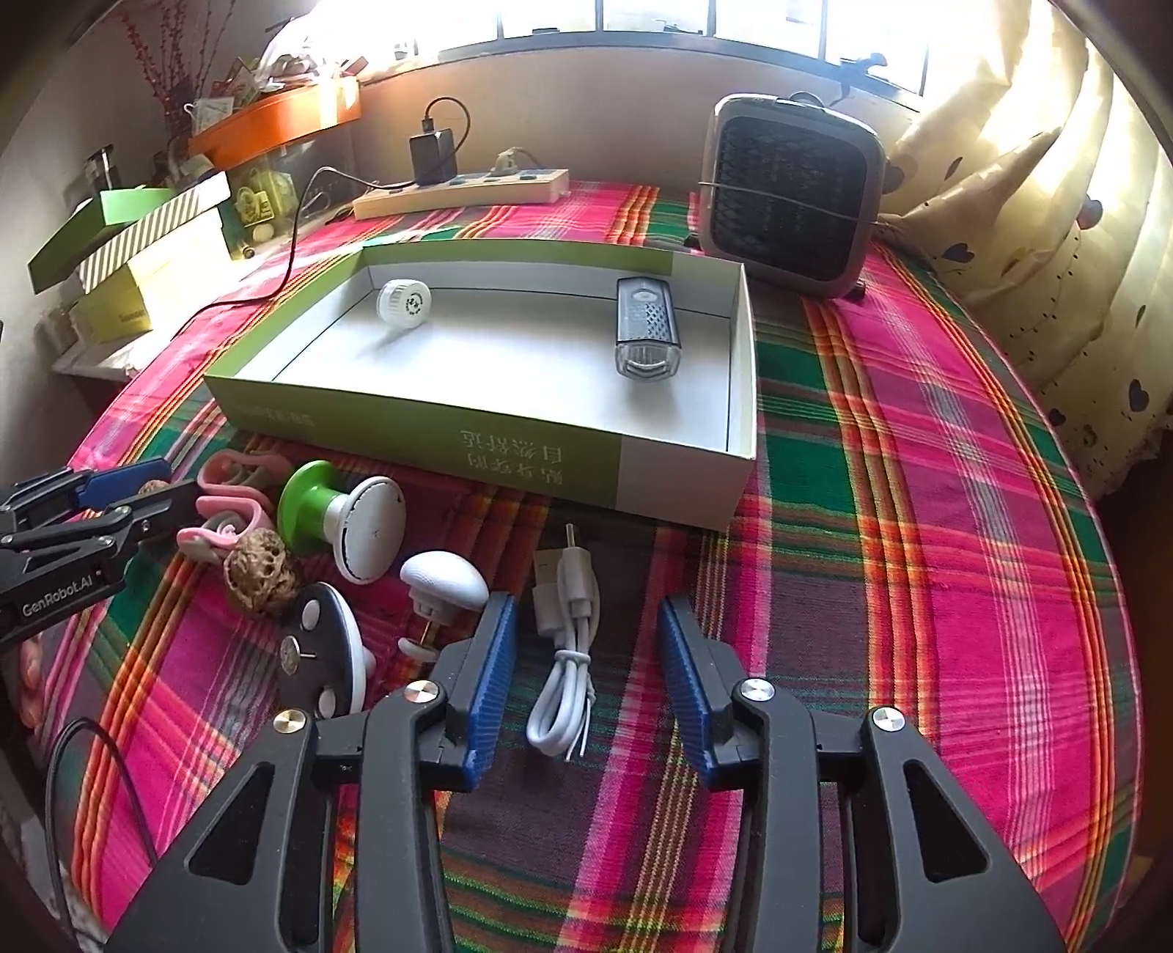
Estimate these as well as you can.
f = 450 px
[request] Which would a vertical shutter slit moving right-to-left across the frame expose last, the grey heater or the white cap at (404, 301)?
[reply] the white cap
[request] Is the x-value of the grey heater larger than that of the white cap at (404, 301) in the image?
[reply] yes
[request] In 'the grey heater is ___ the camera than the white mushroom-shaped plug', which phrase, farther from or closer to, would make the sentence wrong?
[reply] closer to
